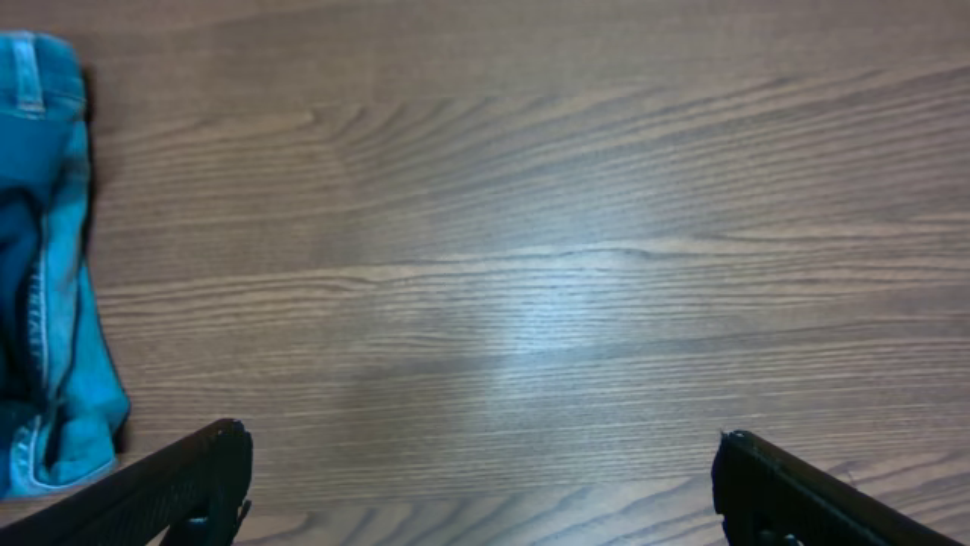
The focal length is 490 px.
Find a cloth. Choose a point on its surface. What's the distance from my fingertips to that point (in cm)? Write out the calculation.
Where the fingertips would meet: pixel (481, 448), depth ≈ 9.5 cm
Cloth: pixel (62, 395), depth ≈ 31.7 cm
Ahead = object depth - fingertip depth = 31.7 - 9.5 = 22.2 cm
Right of the fingertips ≈ -27.5 cm
Down from the fingertips ≈ 4.5 cm
Straight-line distance = √(ahead² + right² + down²) = √(22.2² + (-27.5)² + 4.5²) = 35.6 cm
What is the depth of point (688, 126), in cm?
37.0
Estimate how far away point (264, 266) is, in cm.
34.7
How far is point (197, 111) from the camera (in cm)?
36.8
